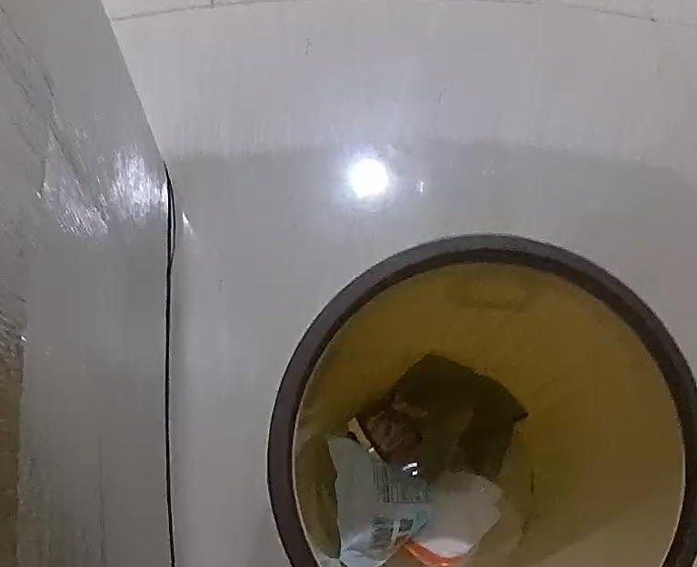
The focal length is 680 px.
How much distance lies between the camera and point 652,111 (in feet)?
2.393

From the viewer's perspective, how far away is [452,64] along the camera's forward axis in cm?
72.6

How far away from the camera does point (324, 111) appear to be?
0.694 meters

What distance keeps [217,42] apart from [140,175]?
29.4 centimetres

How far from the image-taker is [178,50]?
28.19 inches

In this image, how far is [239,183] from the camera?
2.164ft

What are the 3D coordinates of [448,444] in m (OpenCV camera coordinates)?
(0.083, 0.132, 0.547)

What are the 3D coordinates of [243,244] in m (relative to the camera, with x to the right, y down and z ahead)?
(-0.098, -0.038, 0.637)

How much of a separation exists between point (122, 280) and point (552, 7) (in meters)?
0.632

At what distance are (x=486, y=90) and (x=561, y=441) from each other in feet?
1.297

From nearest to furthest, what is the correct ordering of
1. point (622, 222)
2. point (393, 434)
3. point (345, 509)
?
1. point (345, 509)
2. point (393, 434)
3. point (622, 222)

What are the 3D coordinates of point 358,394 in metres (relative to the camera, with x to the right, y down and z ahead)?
(0.007, 0.083, 0.506)

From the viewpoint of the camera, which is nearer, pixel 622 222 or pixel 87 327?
pixel 87 327

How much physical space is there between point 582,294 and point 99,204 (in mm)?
278

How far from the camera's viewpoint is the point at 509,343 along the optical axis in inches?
18.83

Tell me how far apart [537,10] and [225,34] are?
366 mm

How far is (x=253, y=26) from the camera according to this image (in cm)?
73.1

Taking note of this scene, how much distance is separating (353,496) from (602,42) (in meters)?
0.619

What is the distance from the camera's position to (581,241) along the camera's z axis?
661mm

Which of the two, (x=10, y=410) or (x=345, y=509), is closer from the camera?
(x=10, y=410)

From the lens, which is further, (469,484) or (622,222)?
(622,222)

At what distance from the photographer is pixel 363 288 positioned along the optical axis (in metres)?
0.354

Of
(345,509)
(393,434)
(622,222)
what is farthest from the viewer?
(622,222)
